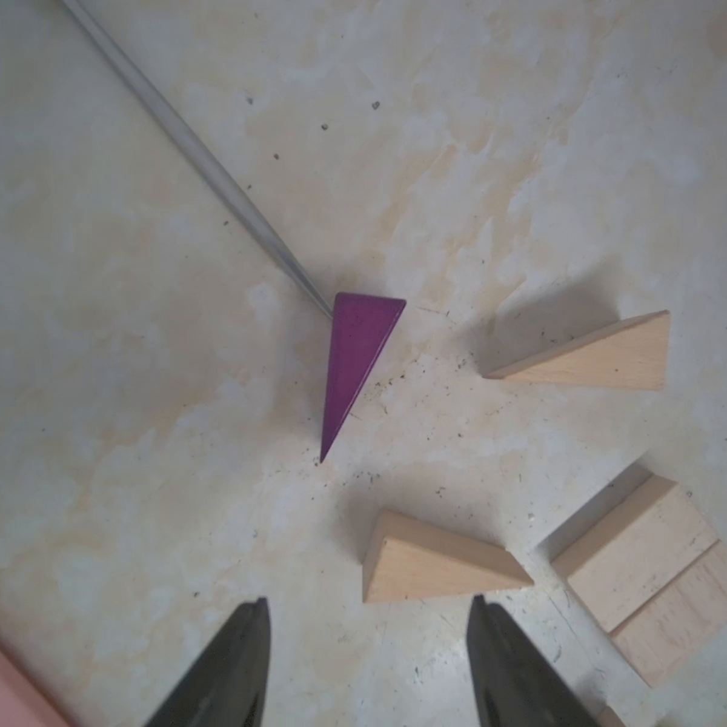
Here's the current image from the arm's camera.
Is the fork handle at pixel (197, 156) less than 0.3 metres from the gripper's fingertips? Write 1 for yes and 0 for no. 1
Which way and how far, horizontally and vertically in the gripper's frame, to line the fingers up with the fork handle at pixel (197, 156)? left: 0.062 metres / up: 0.088 metres
